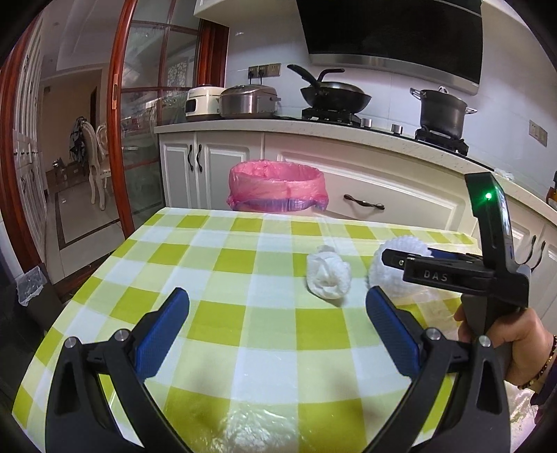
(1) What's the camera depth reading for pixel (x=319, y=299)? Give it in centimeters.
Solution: 25.2
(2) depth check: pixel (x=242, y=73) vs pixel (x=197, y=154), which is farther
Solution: pixel (x=242, y=73)
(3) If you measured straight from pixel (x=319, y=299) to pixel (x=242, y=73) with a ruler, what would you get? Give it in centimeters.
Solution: 156.1
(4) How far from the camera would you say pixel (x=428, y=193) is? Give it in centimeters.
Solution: 49.1
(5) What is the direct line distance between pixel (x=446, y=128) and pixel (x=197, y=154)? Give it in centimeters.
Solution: 104.1
